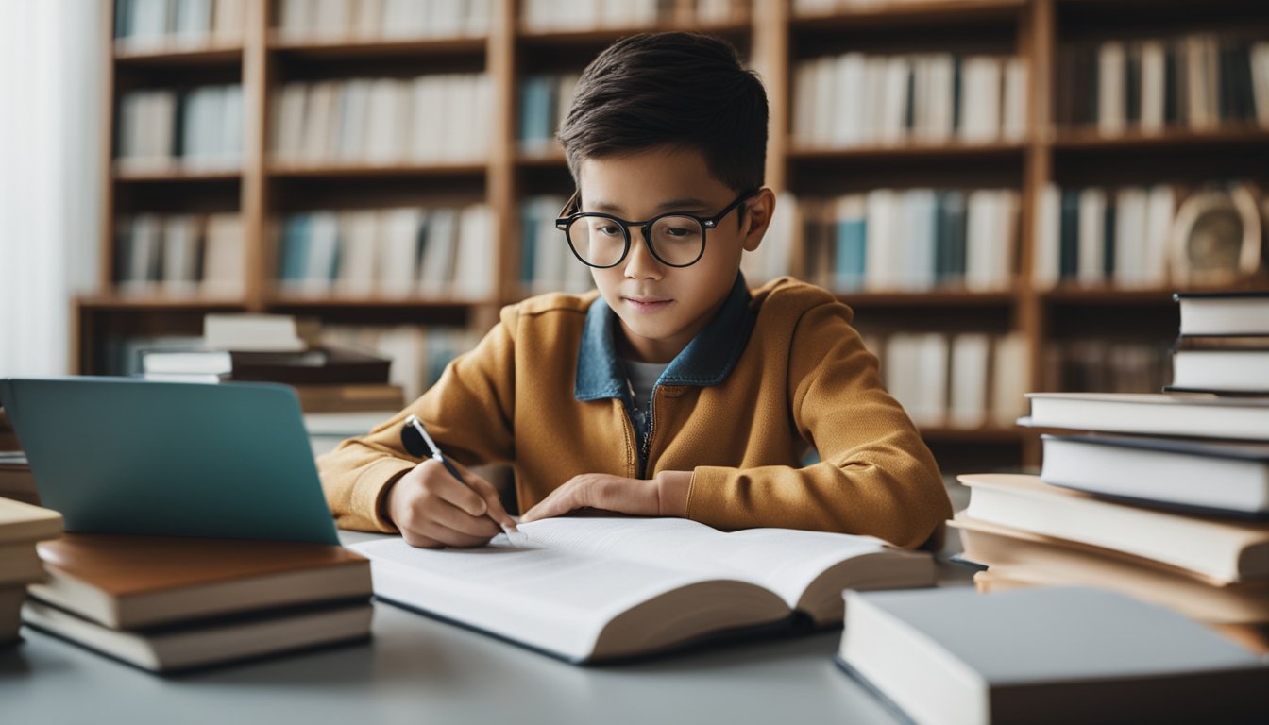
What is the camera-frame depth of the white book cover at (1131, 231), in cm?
252.5
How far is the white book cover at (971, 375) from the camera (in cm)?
264.6
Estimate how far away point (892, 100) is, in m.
2.66
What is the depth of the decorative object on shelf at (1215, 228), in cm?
246.3
